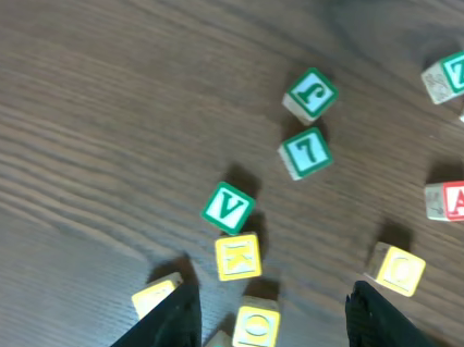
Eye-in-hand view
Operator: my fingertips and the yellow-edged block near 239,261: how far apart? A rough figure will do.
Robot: approx. 17 centimetres
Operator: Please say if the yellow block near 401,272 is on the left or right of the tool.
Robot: right
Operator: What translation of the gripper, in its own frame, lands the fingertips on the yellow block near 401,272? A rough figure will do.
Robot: right: 10 centimetres, down: 11 centimetres, forward: 13 centimetres
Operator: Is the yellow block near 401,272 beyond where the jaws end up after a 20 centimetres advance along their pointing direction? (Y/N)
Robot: N
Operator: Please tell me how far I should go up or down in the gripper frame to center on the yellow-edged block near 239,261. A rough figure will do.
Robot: down: 10 centimetres
